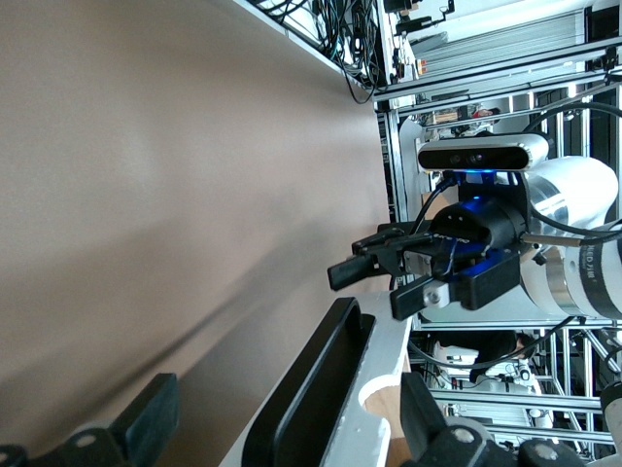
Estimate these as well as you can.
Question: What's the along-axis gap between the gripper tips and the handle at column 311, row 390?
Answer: roughly 3.7 centimeters

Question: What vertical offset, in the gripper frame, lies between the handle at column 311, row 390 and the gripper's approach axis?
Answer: down: 2.4 centimeters

